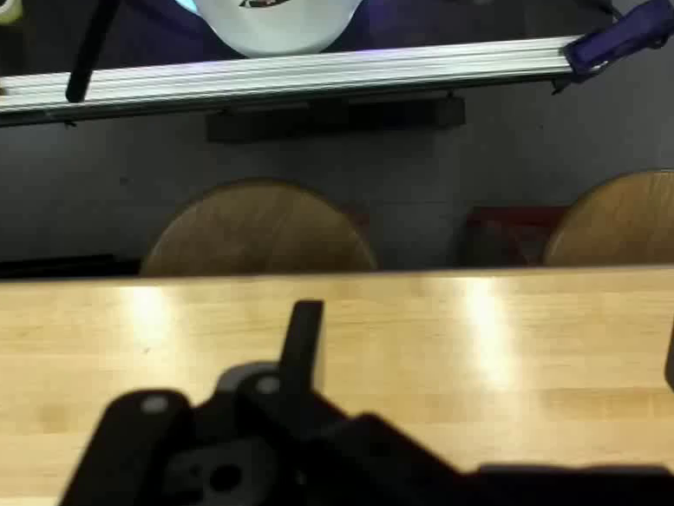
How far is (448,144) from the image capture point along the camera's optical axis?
149.3 cm

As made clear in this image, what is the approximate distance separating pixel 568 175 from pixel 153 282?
1184 millimetres

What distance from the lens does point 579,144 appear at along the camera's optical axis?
147.2cm

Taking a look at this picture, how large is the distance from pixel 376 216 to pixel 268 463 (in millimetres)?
1409

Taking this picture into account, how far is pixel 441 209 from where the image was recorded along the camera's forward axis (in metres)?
1.50

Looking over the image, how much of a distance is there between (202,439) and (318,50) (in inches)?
25.91

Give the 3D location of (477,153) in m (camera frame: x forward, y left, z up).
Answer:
(1.488, -0.333, 0.236)

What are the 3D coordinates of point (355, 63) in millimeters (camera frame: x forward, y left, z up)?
(706, -21, 209)

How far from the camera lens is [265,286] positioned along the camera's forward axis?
20.94 inches

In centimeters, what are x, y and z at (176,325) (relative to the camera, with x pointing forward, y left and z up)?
(53.8, 13.2, -6.1)

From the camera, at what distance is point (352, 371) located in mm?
526

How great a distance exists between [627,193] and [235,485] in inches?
34.21

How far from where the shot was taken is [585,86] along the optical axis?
1468mm

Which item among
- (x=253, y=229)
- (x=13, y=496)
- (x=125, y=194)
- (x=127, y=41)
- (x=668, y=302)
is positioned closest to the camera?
(x=668, y=302)

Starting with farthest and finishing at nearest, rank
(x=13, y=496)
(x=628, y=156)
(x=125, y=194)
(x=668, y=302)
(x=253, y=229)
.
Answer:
1. (x=125, y=194)
2. (x=628, y=156)
3. (x=253, y=229)
4. (x=13, y=496)
5. (x=668, y=302)

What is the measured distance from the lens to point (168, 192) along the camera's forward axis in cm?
156.4

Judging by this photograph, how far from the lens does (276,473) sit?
0.11 metres

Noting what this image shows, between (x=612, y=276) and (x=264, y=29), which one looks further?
(x=264, y=29)

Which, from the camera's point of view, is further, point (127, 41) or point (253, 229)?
point (253, 229)

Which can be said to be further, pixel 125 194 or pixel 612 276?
pixel 125 194

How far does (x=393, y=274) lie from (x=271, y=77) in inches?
12.03

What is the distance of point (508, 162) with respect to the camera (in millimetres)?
1483

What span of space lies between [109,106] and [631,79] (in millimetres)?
1217
